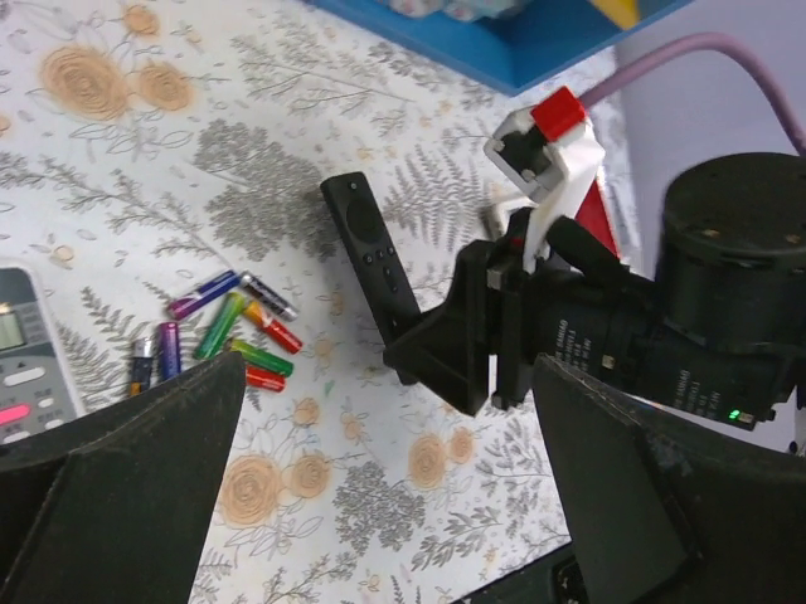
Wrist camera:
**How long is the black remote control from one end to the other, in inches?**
4.2

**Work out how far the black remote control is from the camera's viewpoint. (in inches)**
12.8

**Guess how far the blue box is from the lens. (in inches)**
21.0

